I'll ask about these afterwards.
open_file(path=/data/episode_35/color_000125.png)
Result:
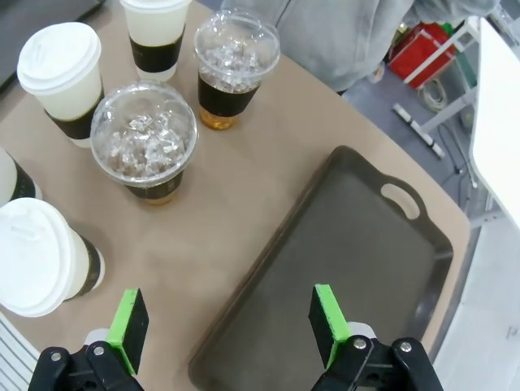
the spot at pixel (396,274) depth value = 423 millimeters
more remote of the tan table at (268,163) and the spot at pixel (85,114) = The tan table at (268,163)
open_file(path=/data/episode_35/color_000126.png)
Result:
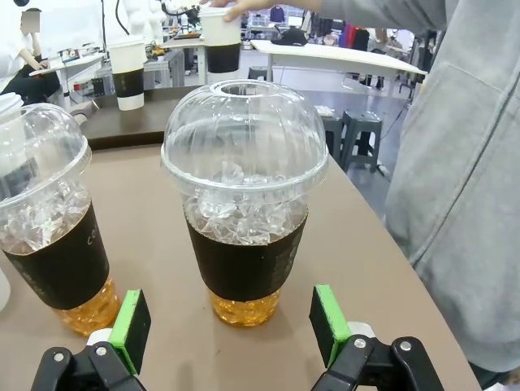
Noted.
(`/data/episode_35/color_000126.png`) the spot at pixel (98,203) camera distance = 346 millimeters
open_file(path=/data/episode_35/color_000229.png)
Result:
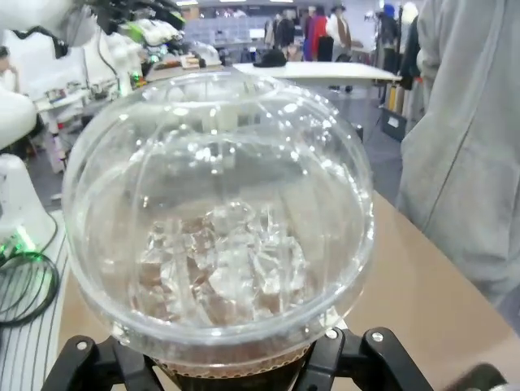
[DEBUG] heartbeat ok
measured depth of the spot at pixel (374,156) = 2734 millimeters
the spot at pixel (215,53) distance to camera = 2235 millimeters
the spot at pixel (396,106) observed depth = 3004 millimeters
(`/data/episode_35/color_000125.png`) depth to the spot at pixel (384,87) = 1797 millimeters
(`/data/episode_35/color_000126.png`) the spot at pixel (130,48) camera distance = 530 millimeters
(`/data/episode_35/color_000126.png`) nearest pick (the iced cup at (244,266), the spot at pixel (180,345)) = The iced cup at (244,266)
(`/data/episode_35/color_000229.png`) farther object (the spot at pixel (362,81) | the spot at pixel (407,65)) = The spot at pixel (407,65)
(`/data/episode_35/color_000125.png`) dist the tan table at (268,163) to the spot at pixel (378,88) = 1720 millimeters
